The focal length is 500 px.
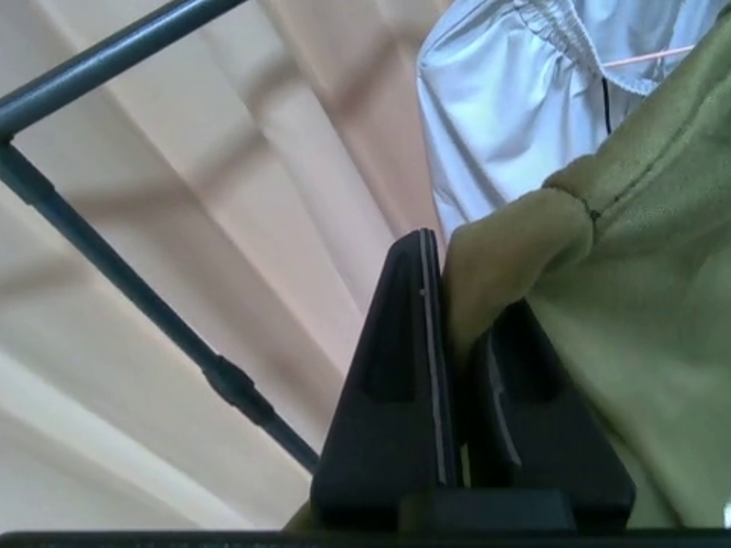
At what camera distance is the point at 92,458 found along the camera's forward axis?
729 mm

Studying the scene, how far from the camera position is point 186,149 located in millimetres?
556

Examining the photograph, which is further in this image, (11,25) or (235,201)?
(235,201)

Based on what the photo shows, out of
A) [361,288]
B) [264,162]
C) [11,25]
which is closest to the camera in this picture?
[11,25]

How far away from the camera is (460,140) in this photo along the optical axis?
0.576 m

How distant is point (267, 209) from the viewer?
63.7 centimetres

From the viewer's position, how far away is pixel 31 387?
0.647m

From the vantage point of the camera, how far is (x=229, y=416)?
0.776 metres

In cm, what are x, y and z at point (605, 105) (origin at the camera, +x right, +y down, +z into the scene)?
(26.2, -18.4, 52.3)

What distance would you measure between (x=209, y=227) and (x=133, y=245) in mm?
88

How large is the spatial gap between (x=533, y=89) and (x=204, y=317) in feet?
1.626

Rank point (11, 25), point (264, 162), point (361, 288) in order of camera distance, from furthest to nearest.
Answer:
point (361, 288) → point (264, 162) → point (11, 25)

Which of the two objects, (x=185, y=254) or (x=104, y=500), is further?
(x=104, y=500)

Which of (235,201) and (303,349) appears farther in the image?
(303,349)

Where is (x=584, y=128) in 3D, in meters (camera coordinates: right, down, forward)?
(0.248, -0.166, 0.546)

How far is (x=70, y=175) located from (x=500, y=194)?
1.542 ft

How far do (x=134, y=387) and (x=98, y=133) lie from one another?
1.130 feet

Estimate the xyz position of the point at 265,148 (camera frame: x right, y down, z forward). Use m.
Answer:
(-0.117, -0.150, 0.601)

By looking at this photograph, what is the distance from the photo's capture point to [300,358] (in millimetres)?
763

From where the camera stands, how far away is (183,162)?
0.562 m

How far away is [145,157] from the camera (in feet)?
1.793

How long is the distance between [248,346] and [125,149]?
0.307m

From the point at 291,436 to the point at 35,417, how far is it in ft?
1.146
